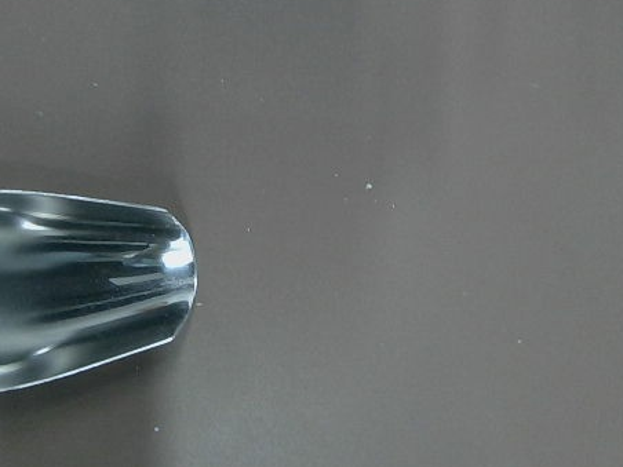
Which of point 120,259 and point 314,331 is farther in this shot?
point 314,331

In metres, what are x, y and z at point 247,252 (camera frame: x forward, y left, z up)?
(0.354, 0.036, -0.011)

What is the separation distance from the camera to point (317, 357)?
36.0cm

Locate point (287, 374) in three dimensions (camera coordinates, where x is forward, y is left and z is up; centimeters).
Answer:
(35.8, 1.4, -7.8)

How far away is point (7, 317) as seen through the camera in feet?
1.052

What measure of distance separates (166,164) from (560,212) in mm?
224

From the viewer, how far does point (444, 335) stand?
0.367m

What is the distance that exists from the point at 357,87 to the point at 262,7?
6.9cm

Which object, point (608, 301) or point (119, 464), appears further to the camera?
point (608, 301)

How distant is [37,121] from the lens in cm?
33.8

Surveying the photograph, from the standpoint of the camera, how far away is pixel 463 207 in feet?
1.199

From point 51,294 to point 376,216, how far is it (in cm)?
18.0

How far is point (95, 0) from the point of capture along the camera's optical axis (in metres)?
0.338

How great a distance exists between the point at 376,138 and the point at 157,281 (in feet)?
0.475

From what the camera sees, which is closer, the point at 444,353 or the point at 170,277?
the point at 170,277

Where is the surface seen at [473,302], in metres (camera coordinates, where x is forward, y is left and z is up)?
(0.368, -0.090, -0.038)

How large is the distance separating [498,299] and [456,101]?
4.49 inches

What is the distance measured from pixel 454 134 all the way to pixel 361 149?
0.053 metres

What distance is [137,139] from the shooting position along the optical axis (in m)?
0.344

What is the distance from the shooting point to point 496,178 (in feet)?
1.203

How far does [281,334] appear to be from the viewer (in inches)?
14.07
